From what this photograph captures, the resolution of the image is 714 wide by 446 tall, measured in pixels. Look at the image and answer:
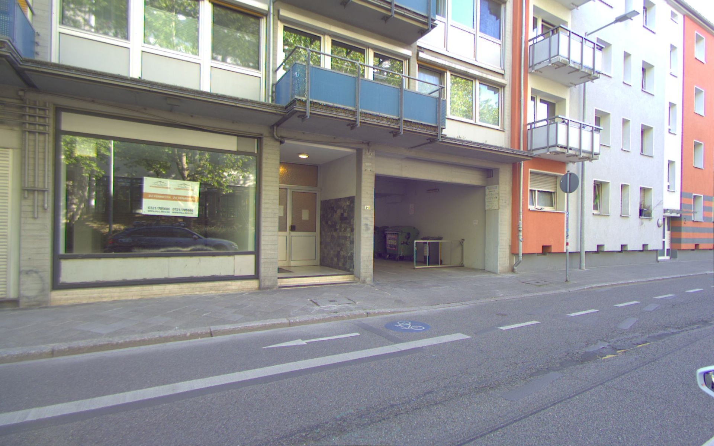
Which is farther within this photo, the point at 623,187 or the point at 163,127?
the point at 623,187

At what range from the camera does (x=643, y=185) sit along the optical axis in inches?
681

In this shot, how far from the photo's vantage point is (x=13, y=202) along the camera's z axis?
20.1 ft

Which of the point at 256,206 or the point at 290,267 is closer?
the point at 256,206

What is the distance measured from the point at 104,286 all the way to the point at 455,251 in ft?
36.0

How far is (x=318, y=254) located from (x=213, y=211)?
4628 millimetres

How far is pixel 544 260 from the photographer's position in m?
13.5

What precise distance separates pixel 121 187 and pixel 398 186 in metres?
12.7

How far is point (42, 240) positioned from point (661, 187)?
2344 centimetres

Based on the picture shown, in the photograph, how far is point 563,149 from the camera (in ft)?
38.9

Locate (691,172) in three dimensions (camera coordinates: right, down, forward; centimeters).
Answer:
(1778, -273, 1962)

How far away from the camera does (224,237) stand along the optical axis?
11.5 m

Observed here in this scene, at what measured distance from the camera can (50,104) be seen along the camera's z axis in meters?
6.36

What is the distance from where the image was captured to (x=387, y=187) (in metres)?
16.1

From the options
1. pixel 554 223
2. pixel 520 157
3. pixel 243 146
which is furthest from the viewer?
pixel 554 223

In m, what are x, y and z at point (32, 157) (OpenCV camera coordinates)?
(-5.51, -1.10, 6.16)

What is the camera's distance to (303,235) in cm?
1132

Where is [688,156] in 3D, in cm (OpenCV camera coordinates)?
(1819, -367, 2025)

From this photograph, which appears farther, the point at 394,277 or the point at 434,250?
the point at 434,250

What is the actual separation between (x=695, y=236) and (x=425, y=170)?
60.9 ft

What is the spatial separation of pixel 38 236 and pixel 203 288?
2.83 metres

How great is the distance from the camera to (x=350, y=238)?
32.1 feet

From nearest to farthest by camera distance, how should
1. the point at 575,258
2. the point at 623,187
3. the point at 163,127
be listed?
the point at 163,127 < the point at 575,258 < the point at 623,187
